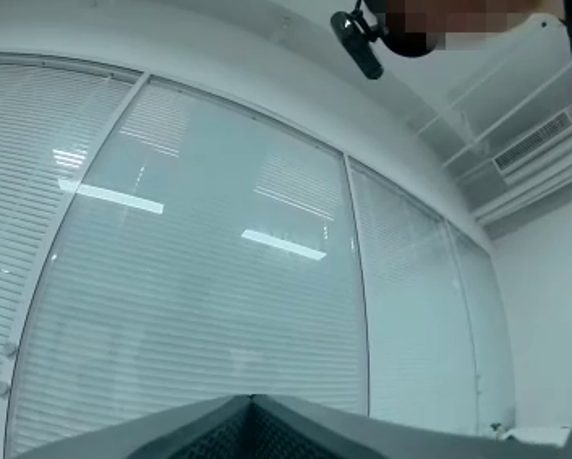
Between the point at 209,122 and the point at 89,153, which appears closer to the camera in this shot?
the point at 89,153

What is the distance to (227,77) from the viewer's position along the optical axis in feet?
4.126

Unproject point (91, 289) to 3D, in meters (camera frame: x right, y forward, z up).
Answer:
(-0.492, 0.489, -0.139)

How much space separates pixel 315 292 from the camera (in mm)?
857

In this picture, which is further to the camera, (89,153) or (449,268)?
(449,268)

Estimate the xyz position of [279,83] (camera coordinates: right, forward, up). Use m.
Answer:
(-0.020, 1.489, 0.932)

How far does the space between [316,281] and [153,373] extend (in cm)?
62.1

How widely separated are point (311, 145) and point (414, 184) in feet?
3.125

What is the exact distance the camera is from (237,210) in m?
0.855

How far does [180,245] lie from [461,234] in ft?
7.683

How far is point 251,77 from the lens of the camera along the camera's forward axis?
137.4 centimetres

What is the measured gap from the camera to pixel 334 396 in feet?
2.288

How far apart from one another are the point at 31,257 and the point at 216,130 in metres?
0.838

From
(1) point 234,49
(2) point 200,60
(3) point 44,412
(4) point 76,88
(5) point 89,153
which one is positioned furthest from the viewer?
(1) point 234,49

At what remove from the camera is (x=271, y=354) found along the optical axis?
0.660 metres

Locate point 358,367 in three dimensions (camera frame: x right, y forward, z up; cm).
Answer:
(28.3, 80.5, -49.4)

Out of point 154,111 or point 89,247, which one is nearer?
point 89,247

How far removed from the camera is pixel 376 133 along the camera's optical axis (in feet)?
6.160

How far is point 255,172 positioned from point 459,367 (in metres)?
1.571

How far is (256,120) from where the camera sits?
1.194 m

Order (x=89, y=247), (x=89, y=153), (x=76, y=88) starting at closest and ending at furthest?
(x=89, y=247)
(x=89, y=153)
(x=76, y=88)

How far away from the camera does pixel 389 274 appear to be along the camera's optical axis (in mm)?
1152

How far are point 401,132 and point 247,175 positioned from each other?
1.944 meters
